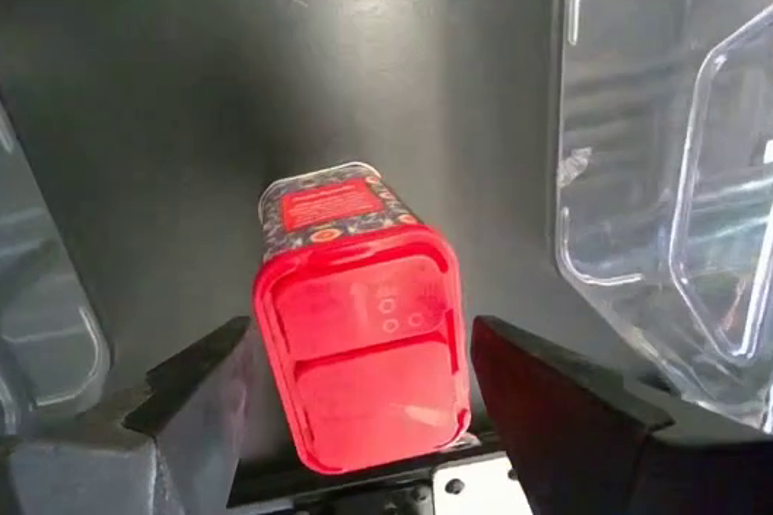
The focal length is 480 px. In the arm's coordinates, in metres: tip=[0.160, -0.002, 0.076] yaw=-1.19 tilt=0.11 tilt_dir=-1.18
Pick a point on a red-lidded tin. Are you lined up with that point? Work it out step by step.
Red-lidded tin: pixel (356, 342)
Going straight down, the gripper lands at: (371, 336)
Offset right in the picture ≈ -0.004 m
Offset up in the picture ≈ -0.001 m
Picture right, in the arm's axes = (cos(yaw), sin(yaw)) = (cos(-1.19), sin(-1.19)) = (0.372, -0.928)
Picture up, in the arm's axes = (-sin(yaw), cos(yaw)) = (0.928, 0.372)
Move = offset right · picture right + offset up · picture up = -0.004 · (0.372, -0.928) + (-0.001) · (0.928, 0.372) = (-0.002, 0.003) m
Target = tip + move = (0.160, -0.002) + (-0.002, 0.003) = (0.158, 0.001) m
Length of the move = √((-0.002)² + 0.003²) = 0.004 m
Lined up (within 0.02 m)? 0.004 < 0.02, so yes
